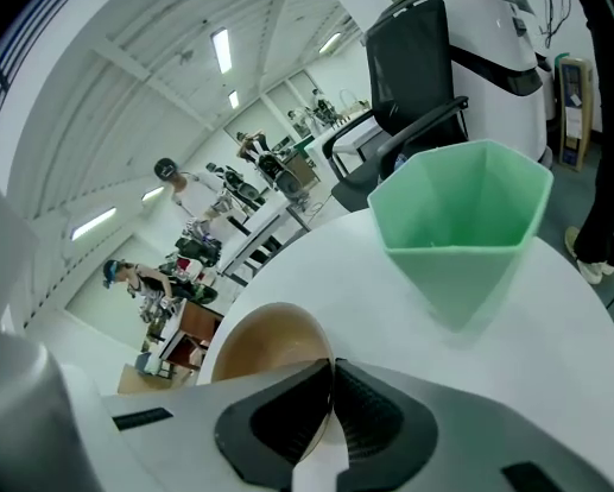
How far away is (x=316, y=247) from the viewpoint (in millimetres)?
254

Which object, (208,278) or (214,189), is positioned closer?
(214,189)

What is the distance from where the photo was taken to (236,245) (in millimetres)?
1305

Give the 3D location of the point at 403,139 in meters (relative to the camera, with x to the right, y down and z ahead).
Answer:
(0.216, -0.259, 0.360)

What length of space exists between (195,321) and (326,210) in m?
2.052

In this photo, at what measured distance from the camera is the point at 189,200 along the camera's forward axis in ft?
4.774

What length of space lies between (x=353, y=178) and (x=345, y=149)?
57.1 cm

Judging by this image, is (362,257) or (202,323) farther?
(202,323)

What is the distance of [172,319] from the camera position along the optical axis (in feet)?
5.107

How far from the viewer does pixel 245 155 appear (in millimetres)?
2674

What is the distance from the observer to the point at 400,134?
36.4 cm

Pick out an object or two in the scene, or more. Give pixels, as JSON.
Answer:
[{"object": "green cup", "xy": [464, 228]}, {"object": "brown bowl", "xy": [265, 339]}]

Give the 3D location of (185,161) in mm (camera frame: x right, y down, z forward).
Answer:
(-3579, -2539, 4722)

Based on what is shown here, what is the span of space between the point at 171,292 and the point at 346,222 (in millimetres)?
2132

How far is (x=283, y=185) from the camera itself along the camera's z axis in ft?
9.344

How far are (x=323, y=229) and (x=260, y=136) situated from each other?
296.3 centimetres

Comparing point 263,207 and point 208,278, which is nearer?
point 263,207

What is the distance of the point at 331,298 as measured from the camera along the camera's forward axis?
0.189 meters
